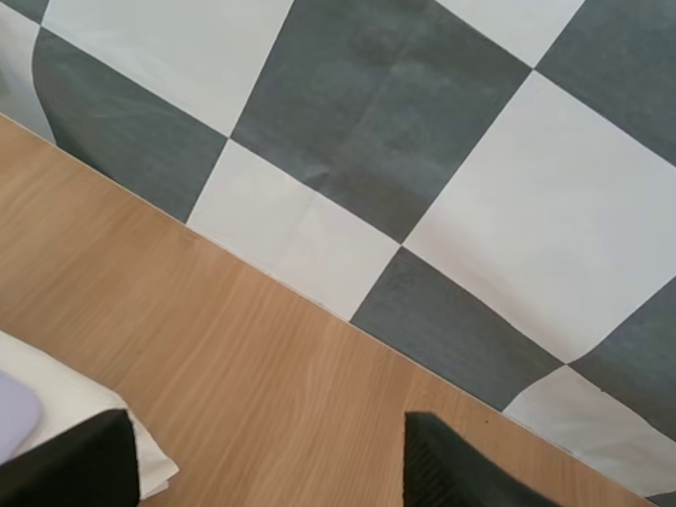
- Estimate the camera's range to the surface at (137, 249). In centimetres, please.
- The depth is 40.7cm.
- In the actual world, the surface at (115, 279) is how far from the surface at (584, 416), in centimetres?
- The distance is about 37.6cm.
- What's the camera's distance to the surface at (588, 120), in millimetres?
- Close to 338mm.
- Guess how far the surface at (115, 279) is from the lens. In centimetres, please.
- Its depth is about 38.2cm.
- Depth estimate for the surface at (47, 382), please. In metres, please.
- That's 0.257m.
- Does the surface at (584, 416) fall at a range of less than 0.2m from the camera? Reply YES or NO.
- NO
